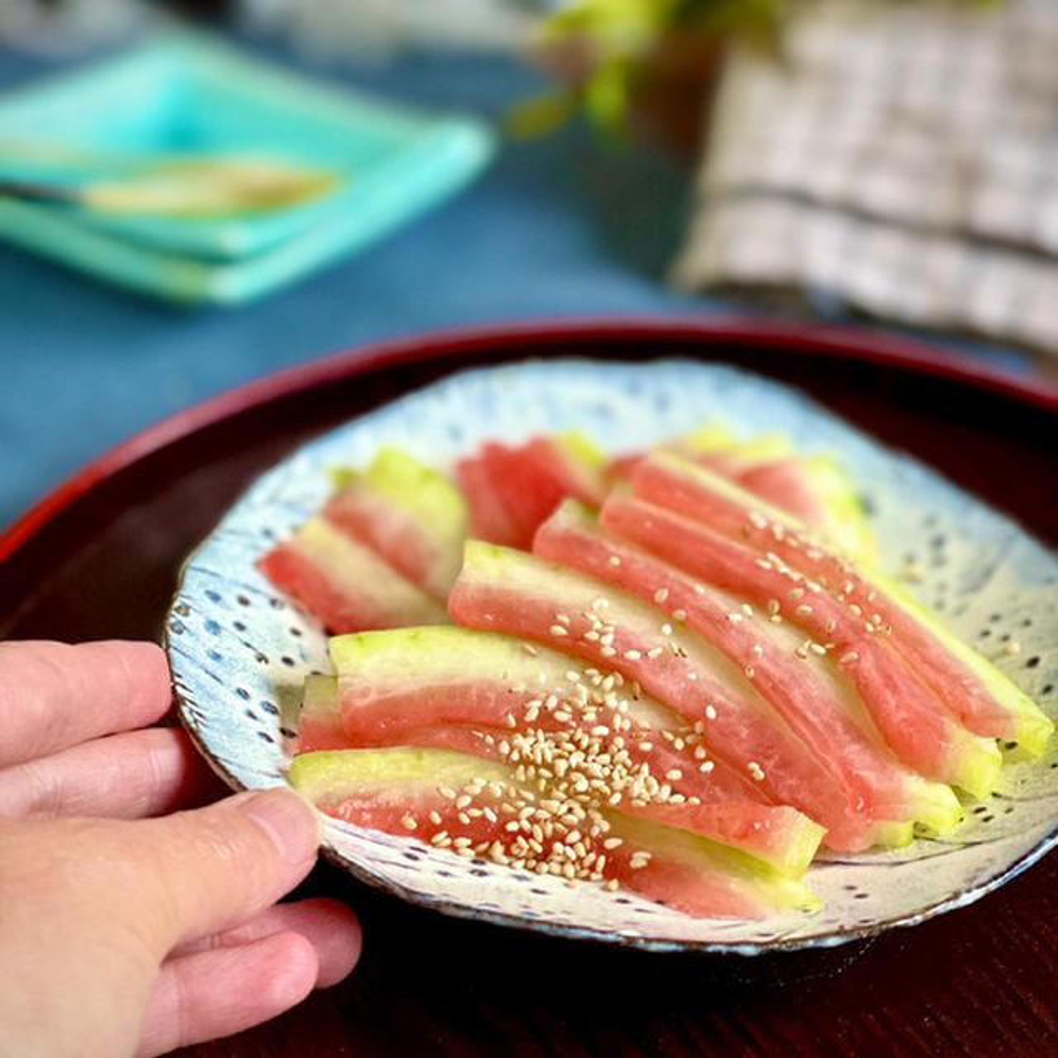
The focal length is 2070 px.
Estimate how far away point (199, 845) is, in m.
0.290
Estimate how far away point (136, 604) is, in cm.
39.9
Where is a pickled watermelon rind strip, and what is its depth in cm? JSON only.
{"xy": [645, 835], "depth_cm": 32.7}
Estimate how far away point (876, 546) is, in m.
0.411
